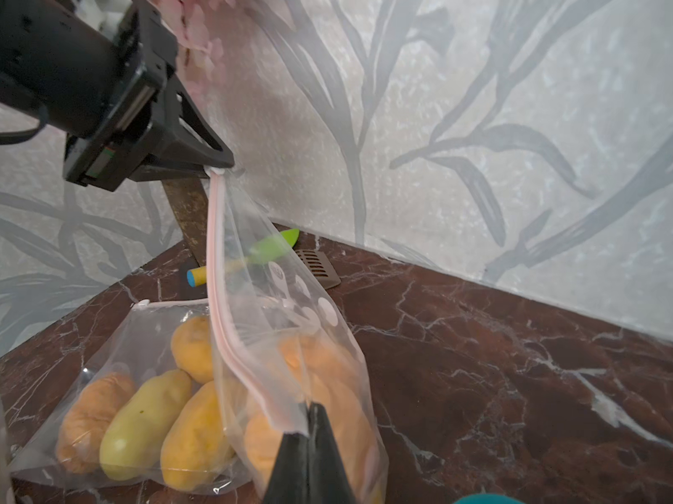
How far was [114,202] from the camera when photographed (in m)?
0.522

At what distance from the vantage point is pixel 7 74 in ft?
0.375

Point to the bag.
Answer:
(295,315)

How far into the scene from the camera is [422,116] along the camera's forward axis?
0.359 m

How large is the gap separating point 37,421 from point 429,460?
439 mm

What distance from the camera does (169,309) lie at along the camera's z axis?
1.284 ft

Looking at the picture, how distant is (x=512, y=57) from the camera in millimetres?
288

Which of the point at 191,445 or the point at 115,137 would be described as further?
the point at 191,445

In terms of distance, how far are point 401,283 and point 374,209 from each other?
125 mm

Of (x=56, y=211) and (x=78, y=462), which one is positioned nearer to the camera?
(x=78, y=462)

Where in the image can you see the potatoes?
[326, 362]

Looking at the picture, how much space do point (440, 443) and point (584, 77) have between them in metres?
0.319

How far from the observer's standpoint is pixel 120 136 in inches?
6.27

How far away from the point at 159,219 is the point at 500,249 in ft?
2.121

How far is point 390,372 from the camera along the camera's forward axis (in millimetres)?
307

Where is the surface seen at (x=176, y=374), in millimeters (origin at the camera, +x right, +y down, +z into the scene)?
(-168, 120, 279)

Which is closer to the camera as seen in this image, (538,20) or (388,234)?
(538,20)

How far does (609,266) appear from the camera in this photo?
33.2 cm

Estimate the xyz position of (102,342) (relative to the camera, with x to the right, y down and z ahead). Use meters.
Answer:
(-0.350, 0.126, 0.384)
